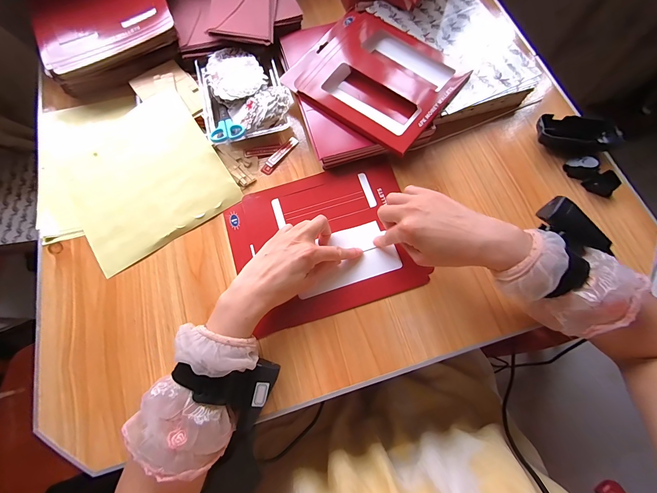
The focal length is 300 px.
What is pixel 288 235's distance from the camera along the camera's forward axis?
0.37m

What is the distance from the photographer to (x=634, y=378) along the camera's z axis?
316 millimetres

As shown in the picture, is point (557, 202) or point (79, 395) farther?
point (79, 395)

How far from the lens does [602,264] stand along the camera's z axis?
297mm

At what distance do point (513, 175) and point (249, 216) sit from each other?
398 millimetres

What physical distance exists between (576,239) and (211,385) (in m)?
0.41

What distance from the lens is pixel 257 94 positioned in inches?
17.80

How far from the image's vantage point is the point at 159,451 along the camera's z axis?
267 mm

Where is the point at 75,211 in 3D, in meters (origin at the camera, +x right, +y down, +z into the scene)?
(-0.369, -0.051, 0.431)

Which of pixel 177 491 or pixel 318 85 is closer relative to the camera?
pixel 177 491

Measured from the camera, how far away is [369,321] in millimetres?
379

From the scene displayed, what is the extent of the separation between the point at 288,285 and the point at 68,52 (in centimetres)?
50.6

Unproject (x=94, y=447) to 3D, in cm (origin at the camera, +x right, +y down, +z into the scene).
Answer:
(-26.7, 22.9, 33.8)

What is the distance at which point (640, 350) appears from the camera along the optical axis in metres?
0.31

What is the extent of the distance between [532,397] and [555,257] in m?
1.01

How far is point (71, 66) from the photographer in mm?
452

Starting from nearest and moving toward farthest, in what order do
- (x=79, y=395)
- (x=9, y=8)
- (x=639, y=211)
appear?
(x=79, y=395) → (x=639, y=211) → (x=9, y=8)

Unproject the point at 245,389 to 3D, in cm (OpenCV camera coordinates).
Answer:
(-8.8, 15.2, 31.5)

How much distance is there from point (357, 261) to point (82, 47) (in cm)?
53.7

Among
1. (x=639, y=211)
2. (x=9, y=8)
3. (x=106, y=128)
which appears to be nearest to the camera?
(x=639, y=211)

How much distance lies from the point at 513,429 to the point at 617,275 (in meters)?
0.39

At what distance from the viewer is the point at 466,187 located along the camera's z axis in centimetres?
44.2

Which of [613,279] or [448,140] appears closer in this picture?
[613,279]
